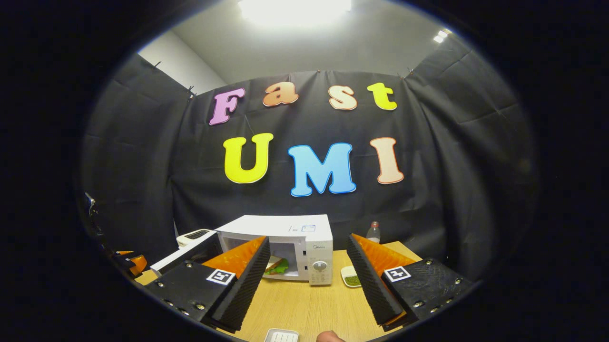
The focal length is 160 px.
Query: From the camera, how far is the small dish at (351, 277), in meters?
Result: That's 0.420 m.
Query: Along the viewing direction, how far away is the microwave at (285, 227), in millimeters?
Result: Roughly 518 mm from the viewpoint.
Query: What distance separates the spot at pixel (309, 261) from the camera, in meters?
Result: Maybe 0.392 m.
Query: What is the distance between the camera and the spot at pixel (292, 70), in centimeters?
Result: Looks like 191.4 cm.
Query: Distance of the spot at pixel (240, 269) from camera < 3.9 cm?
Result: No
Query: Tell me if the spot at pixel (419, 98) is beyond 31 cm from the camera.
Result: Yes
